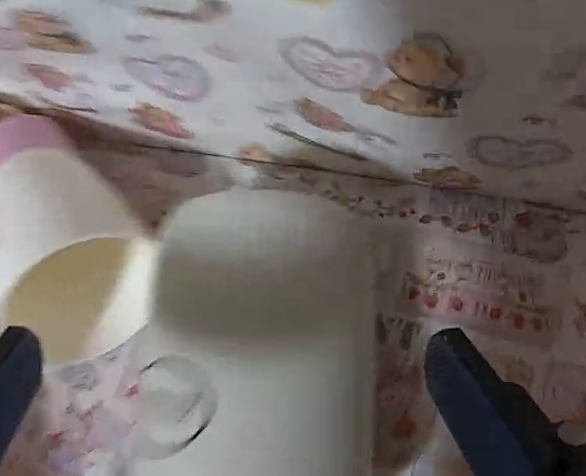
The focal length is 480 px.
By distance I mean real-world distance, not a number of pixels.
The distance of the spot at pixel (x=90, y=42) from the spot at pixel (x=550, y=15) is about 150 millimeters.
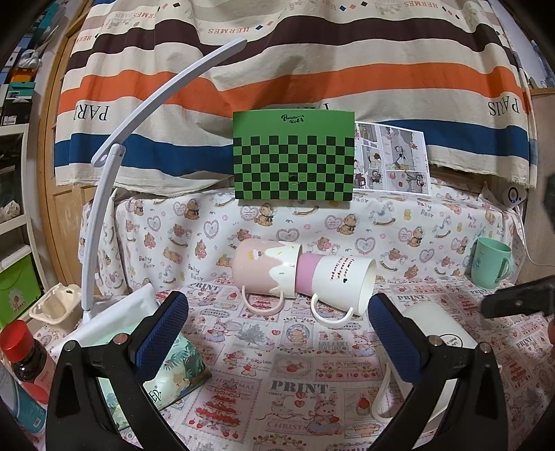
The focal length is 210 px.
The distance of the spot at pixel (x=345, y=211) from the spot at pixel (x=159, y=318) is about 293 millimeters.
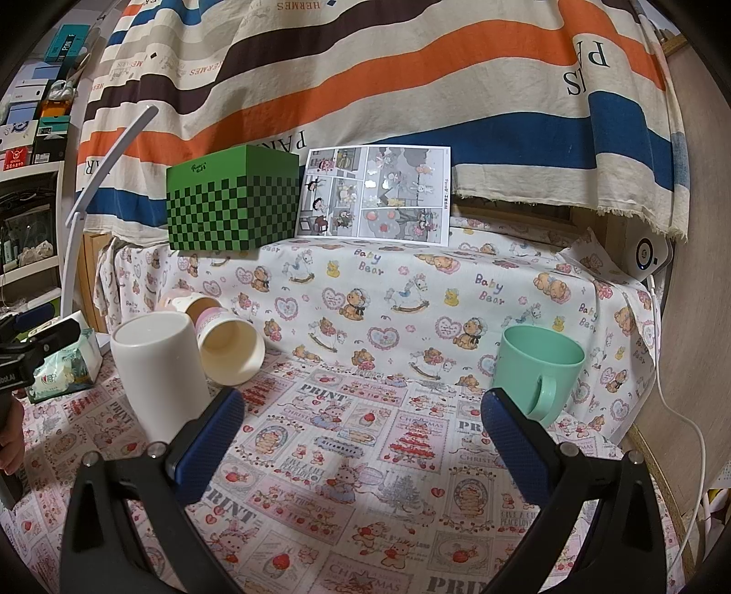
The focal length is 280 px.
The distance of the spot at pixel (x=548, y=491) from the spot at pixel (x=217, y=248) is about 391 millimeters.
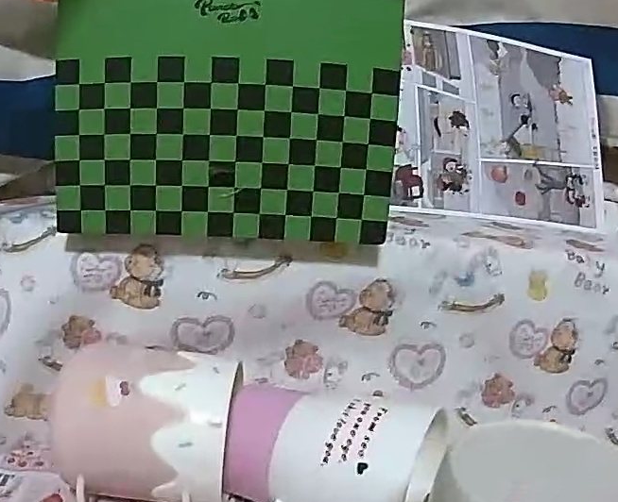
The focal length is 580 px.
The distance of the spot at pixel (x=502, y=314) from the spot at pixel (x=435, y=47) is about 221 millimeters.
